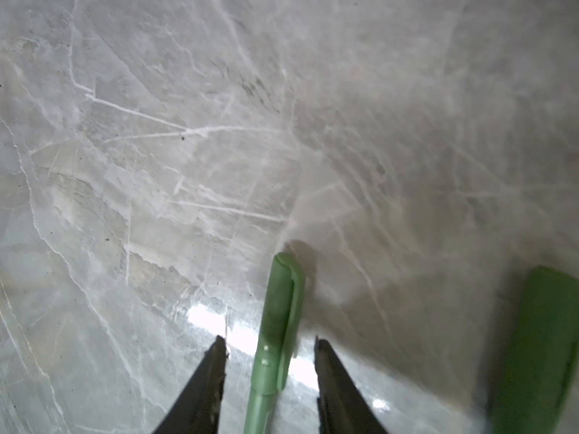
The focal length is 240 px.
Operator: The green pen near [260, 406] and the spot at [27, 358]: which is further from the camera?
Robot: spot at [27, 358]
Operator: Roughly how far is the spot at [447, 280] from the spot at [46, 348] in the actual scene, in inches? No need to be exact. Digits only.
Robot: 10
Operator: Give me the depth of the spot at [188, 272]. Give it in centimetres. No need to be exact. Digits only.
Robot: 13
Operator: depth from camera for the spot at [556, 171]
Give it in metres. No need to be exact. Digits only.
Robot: 0.09
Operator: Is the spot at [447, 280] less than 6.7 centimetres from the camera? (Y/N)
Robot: N
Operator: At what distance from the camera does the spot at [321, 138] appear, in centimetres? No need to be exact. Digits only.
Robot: 11
